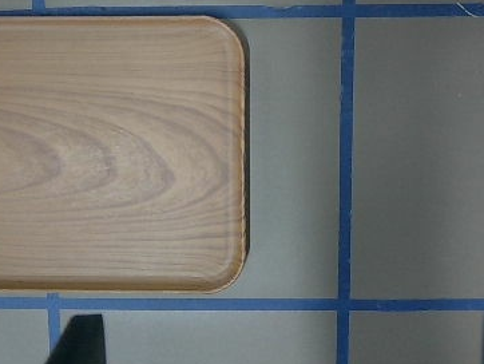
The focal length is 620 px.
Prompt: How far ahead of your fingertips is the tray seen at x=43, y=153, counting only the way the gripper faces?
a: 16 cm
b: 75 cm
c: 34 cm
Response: c: 34 cm

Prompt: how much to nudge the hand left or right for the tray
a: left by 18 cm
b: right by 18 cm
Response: a: left by 18 cm

